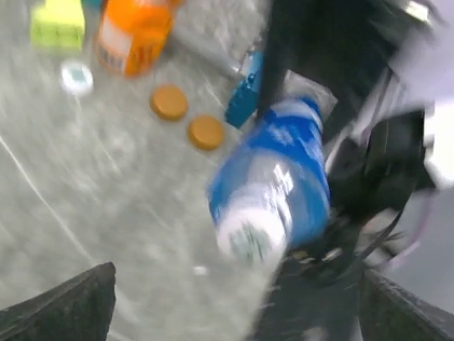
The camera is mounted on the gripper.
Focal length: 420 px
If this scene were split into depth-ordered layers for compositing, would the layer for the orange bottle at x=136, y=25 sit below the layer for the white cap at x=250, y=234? yes
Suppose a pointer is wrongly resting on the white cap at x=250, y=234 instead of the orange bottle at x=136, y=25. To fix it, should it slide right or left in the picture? left
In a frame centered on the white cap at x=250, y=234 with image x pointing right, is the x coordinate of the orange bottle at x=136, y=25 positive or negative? negative
